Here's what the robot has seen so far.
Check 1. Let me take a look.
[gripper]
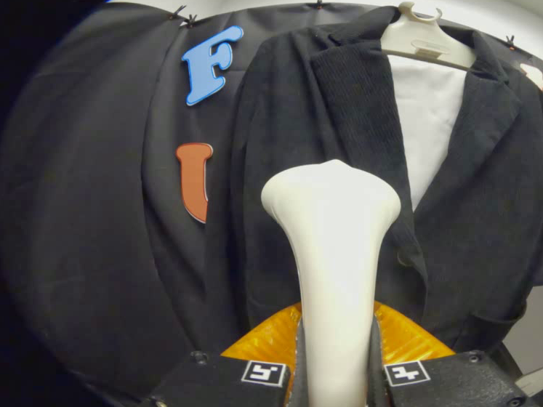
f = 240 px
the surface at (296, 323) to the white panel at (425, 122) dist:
217 millimeters
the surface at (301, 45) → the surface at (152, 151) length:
728 millimeters
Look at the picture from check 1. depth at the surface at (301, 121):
205 millimeters
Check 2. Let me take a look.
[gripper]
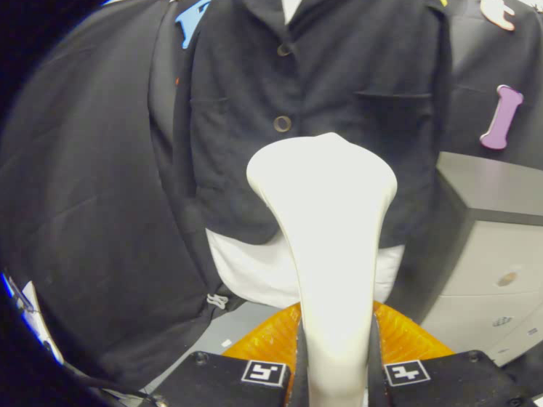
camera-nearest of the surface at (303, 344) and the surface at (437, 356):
the surface at (437, 356)
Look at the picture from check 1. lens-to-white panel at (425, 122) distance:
177 millimeters
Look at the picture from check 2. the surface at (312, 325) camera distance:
97 millimeters
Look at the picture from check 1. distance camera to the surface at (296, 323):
107 millimeters
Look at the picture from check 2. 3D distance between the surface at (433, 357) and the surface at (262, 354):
67 millimeters
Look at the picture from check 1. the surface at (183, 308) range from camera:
892 millimeters
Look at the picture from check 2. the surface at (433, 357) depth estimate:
51 millimeters
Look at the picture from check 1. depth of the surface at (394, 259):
183 millimeters
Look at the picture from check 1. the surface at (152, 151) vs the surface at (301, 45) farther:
the surface at (152, 151)
